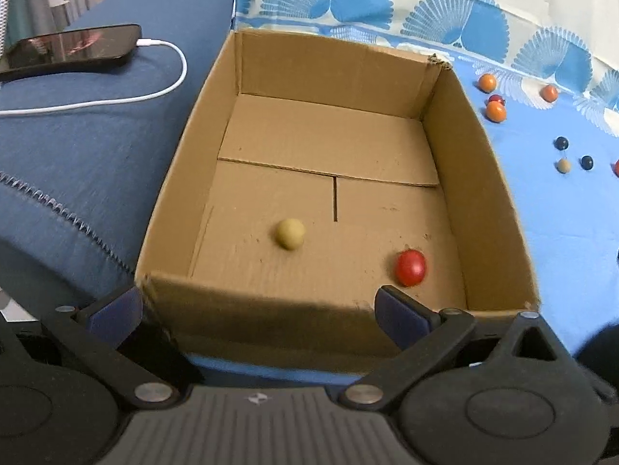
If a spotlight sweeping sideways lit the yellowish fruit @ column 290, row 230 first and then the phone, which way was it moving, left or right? left
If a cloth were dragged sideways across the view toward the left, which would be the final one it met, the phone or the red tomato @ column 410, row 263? the phone
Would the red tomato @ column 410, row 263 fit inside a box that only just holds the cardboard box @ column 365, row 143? yes
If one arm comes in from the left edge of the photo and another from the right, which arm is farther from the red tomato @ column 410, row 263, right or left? left
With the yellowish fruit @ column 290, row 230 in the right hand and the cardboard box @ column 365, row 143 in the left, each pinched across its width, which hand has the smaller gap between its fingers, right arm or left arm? right arm
